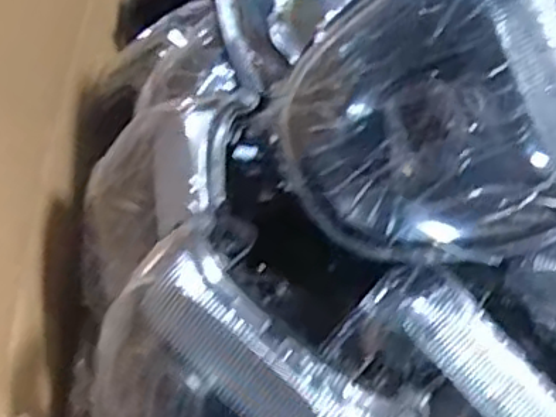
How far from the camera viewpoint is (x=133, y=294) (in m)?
0.324

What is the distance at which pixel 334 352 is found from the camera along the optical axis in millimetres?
351

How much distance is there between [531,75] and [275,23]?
12.4 centimetres

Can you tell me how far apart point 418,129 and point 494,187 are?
3.9 centimetres

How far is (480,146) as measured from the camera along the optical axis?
32.8cm

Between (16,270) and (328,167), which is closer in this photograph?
(328,167)

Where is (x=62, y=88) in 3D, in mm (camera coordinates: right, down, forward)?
(-129, -72, 473)

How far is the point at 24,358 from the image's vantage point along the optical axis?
393mm

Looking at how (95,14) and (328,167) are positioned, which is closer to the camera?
(328,167)

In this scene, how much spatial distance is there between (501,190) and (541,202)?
0.64 inches

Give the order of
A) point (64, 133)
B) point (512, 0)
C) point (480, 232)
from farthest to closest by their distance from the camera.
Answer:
1. point (64, 133)
2. point (480, 232)
3. point (512, 0)

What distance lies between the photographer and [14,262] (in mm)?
399

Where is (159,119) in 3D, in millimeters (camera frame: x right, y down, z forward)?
(-60, -45, 399)

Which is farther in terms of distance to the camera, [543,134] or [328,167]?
[328,167]

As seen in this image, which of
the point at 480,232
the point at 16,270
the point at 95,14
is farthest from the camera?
the point at 95,14

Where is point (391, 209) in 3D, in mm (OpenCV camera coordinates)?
(50, 1, 352)

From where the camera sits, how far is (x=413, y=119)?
0.334m

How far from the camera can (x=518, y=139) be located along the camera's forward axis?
32.0cm

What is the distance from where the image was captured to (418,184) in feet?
1.127

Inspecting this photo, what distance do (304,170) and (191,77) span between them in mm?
130

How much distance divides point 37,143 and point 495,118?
244mm

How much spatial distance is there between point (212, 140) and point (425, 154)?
0.100m

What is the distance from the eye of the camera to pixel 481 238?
343 millimetres
